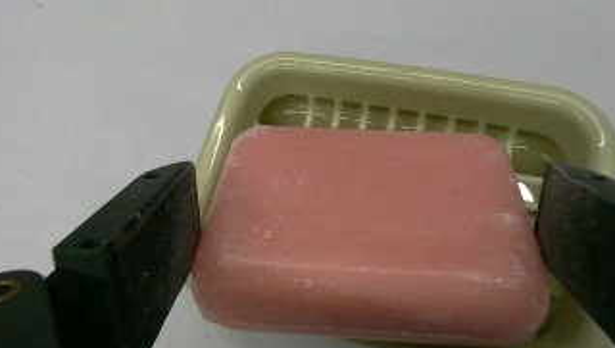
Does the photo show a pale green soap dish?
yes
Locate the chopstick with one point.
chopstick not visible
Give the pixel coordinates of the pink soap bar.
x=371, y=231
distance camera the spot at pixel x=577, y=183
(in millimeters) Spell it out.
seventy-nine millimetres
